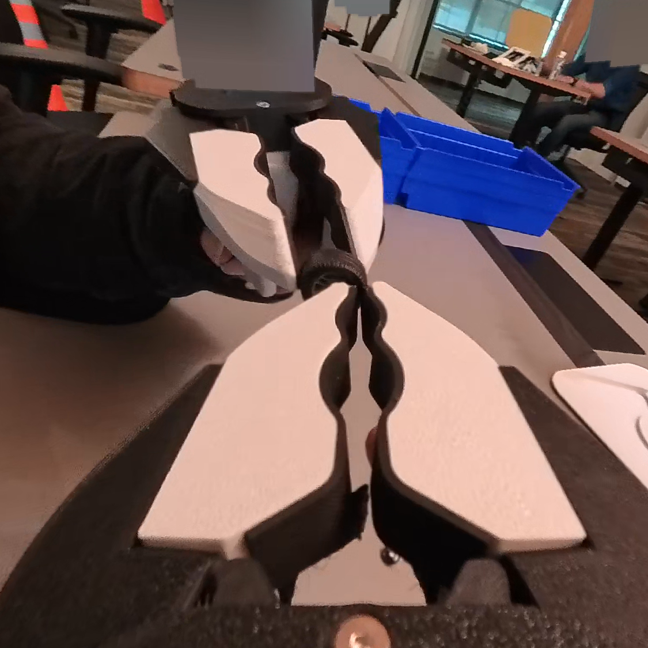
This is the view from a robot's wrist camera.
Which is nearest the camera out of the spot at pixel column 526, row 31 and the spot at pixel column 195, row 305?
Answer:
spot at pixel column 195, row 305
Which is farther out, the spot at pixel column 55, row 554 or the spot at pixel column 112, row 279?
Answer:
spot at pixel column 112, row 279
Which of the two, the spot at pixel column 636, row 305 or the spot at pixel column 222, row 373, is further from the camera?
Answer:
spot at pixel column 636, row 305
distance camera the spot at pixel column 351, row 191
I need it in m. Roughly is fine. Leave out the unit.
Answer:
0.16
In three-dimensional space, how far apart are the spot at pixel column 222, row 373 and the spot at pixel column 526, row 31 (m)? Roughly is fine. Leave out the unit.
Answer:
3.70
